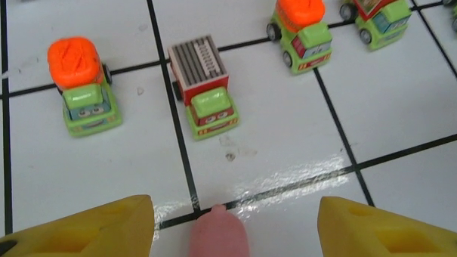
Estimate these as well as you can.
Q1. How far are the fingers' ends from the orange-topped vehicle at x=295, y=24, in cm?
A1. ~12.7 centimeters

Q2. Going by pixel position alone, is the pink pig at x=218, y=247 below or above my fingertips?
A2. below

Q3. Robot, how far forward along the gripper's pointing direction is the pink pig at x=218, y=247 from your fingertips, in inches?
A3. ~1.0 inches

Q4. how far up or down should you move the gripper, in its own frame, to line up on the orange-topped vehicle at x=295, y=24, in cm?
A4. up: 3.3 centimeters

